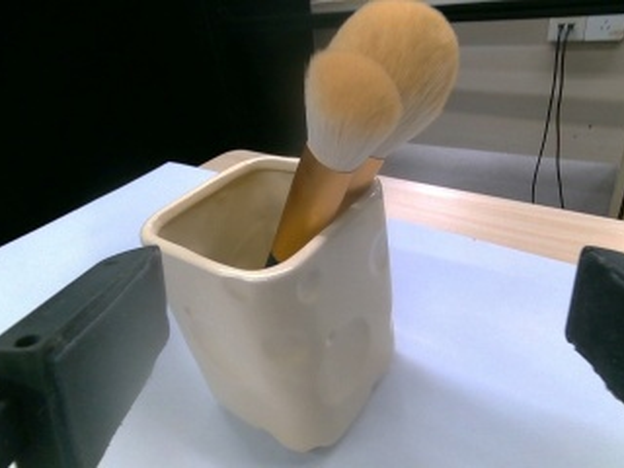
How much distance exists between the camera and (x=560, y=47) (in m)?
1.07

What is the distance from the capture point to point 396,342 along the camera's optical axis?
9.36 inches

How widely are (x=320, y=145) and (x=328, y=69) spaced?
2.4 centimetres

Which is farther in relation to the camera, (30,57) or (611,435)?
(30,57)

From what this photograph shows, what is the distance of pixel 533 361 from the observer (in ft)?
0.69

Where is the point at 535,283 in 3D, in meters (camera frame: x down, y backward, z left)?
(0.031, -0.256, -0.138)

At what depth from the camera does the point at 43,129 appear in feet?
3.58

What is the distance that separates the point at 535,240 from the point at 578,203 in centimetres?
116.1

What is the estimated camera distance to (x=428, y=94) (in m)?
0.14

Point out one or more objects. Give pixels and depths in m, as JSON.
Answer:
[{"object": "cream square ceramic cup", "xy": [285, 322], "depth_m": 0.144}]

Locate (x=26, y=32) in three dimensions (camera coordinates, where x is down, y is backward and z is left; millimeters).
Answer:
(-479, -1021, 677)

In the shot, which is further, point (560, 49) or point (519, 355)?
point (560, 49)

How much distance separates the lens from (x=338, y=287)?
0.509 ft

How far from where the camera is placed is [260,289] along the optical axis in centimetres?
13.5

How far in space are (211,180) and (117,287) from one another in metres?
0.13

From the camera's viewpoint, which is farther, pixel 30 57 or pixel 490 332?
pixel 30 57

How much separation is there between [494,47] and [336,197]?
1.26m

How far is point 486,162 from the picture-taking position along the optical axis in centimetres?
137.0
